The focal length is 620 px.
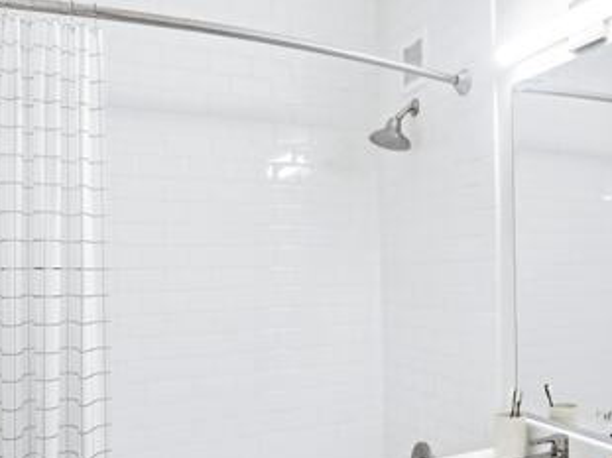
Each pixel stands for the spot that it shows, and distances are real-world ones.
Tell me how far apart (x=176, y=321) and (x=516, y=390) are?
1288 millimetres

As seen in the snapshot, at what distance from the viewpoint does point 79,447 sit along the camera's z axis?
5.24 feet

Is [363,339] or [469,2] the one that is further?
[363,339]

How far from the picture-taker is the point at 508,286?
5.76 ft

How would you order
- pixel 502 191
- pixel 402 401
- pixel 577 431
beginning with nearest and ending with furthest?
pixel 577 431
pixel 502 191
pixel 402 401

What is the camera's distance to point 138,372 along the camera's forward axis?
234 cm

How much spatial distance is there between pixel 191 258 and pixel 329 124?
0.77 metres

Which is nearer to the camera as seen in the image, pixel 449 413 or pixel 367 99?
pixel 449 413

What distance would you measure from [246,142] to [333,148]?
1.15 ft

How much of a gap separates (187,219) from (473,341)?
3.78ft

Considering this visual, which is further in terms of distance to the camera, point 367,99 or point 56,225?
point 367,99

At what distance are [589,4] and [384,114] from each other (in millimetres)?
1274

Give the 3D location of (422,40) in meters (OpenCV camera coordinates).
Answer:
(0.44, -0.69, 2.29)

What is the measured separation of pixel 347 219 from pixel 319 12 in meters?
0.85

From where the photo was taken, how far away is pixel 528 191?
5.47 feet

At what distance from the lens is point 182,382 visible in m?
2.37

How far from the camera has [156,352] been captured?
235cm

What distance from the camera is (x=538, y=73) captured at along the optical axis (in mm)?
1624

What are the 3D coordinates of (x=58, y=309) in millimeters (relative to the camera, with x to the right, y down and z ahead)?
(-563, 198, 1600)

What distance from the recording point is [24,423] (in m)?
1.60

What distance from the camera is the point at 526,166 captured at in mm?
1681

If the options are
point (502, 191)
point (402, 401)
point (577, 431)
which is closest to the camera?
point (577, 431)

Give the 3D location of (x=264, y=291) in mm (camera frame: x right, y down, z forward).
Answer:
(-145, 252, 2486)
